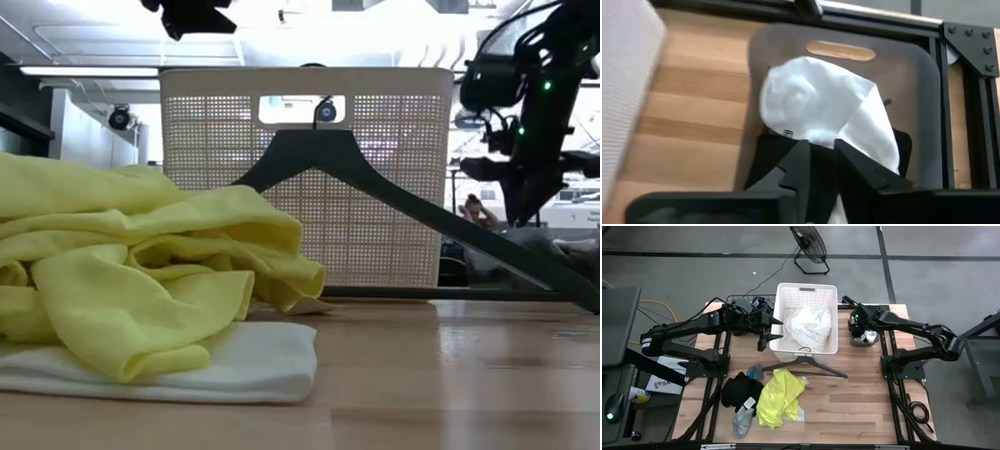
Prompt: Which side of the fingers is the small grey bin at [912, 68] on, and how far over?
Options: 10.5cm left | 10.5cm right
Response: 10.5cm right

Prompt: vertical distance from gripper axis to the white cloth at [819, 102] (tool frame)?
Response: 0.1cm up.

Prompt: How far past the fingertips, in the pointing direction, is the white cloth at [819, 102]?
Options: 3.5cm | 30.9cm | 7.3cm | 15.0cm
Response: 7.3cm

